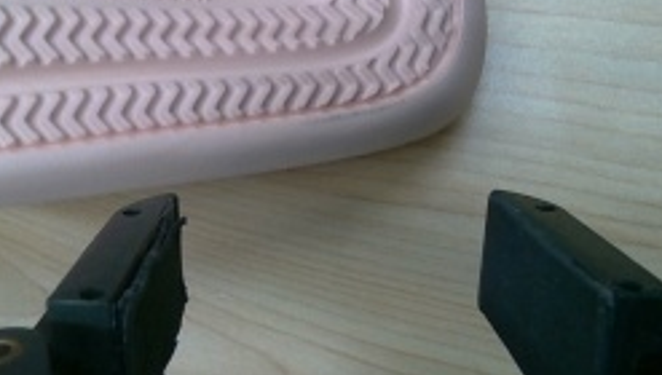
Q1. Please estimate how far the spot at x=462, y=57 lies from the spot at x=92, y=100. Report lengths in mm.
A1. 91 millimetres

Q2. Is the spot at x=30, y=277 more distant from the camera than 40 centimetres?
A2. No

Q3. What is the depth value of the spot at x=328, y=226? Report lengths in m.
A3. 0.173 metres

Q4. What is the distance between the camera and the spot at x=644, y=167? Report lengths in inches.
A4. 6.5 inches

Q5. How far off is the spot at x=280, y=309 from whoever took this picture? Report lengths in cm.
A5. 17.0 centimetres

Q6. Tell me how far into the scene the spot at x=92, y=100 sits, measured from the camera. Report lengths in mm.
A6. 125 millimetres

